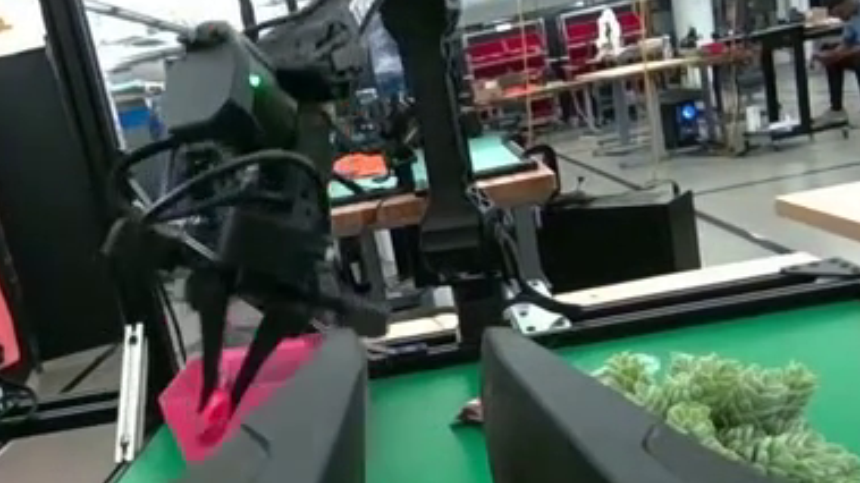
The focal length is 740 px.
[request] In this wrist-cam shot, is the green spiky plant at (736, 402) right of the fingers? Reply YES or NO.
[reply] YES
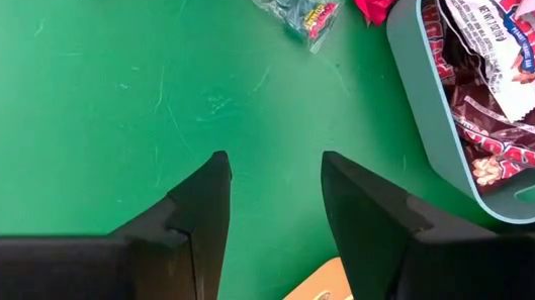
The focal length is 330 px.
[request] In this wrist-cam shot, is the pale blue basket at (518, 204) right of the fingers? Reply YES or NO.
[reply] YES
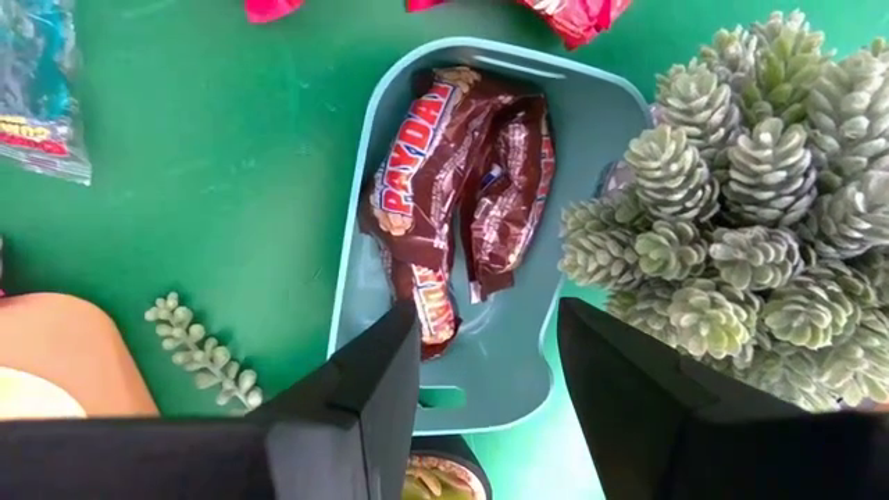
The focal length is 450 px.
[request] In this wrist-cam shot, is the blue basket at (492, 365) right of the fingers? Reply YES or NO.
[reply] YES
